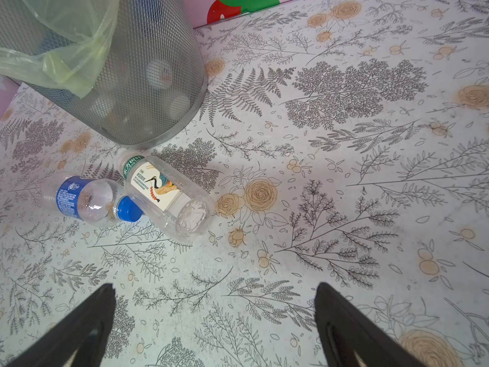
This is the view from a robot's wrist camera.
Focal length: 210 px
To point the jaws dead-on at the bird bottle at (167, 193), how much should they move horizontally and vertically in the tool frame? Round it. left: 5 centimetres, down: 2 centimetres
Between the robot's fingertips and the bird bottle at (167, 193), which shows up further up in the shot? the bird bottle at (167, 193)
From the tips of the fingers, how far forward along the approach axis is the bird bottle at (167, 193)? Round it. 12 centimetres
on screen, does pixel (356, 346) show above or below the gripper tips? below
